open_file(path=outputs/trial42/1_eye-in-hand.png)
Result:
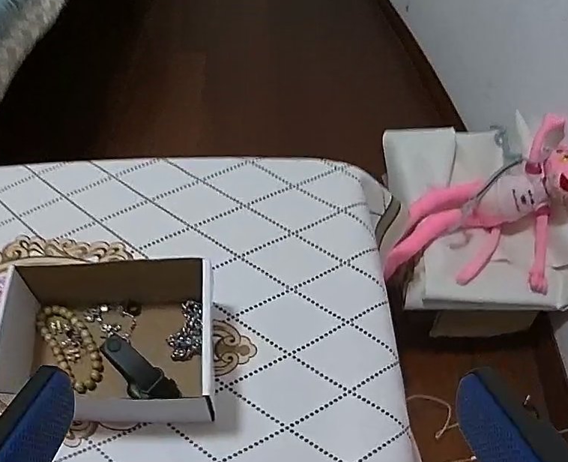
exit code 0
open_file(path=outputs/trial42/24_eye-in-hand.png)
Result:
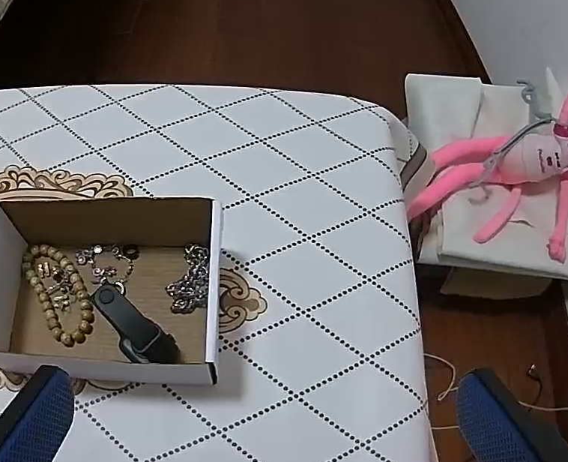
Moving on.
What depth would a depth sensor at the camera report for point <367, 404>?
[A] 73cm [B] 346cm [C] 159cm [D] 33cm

D

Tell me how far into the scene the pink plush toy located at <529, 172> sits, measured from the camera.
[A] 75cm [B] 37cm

A

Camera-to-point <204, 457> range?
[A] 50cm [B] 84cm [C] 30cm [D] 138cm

C

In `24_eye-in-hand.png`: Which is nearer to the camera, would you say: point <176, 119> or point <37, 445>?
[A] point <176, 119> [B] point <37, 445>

B

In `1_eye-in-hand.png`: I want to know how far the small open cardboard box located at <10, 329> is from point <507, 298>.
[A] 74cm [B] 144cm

A

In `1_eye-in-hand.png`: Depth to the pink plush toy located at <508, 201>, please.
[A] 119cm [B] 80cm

B

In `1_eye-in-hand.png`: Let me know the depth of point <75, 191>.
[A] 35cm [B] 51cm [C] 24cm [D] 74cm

B

